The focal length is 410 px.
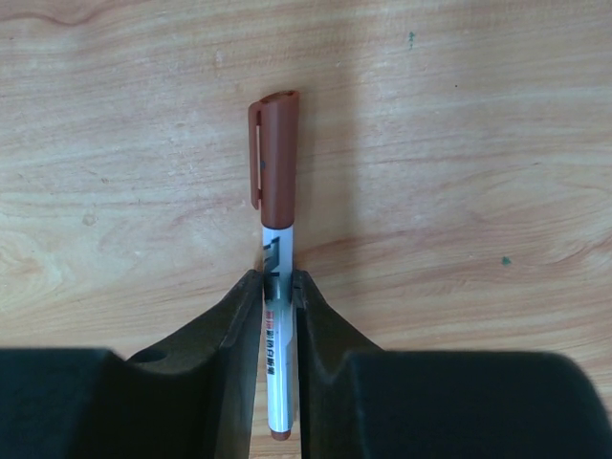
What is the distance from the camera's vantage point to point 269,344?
151 mm

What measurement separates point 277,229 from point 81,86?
0.075 meters

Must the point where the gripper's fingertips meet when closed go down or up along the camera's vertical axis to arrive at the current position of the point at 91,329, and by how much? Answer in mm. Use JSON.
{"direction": "down", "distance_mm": 22}

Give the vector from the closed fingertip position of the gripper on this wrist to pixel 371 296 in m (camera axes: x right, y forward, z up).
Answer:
(0.034, 0.004, -0.006)

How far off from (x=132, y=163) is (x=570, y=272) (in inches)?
6.09

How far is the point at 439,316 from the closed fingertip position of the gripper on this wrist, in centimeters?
6.2

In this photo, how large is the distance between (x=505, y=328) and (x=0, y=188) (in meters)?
0.190

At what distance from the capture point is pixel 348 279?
15.0 cm

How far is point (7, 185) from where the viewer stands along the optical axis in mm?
139

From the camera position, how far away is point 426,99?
12.3cm

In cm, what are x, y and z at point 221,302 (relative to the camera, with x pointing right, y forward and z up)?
(-2.3, 11.0, -2.0)

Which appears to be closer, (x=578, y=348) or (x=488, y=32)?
(x=488, y=32)

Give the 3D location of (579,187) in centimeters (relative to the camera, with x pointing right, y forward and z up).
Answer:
(8.7, 13.3, 1.3)

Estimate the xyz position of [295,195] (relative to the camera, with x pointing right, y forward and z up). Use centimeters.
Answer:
(-0.4, 13.7, 1.1)

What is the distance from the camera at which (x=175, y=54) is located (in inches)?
4.71

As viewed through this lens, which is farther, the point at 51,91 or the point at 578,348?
the point at 578,348

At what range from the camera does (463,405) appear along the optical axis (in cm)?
3.2

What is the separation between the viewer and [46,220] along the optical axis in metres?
0.144

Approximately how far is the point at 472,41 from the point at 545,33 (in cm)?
2.0

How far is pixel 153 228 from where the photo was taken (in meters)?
0.144

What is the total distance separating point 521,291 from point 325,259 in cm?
7.2

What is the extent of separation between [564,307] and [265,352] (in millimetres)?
113

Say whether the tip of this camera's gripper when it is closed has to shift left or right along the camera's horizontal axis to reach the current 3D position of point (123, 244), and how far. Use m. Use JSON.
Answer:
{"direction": "left", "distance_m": 0.056}

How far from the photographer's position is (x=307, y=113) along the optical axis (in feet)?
0.412

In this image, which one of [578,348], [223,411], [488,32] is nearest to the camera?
[223,411]

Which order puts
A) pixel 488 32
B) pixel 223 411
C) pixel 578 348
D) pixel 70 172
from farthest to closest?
pixel 578 348, pixel 70 172, pixel 488 32, pixel 223 411
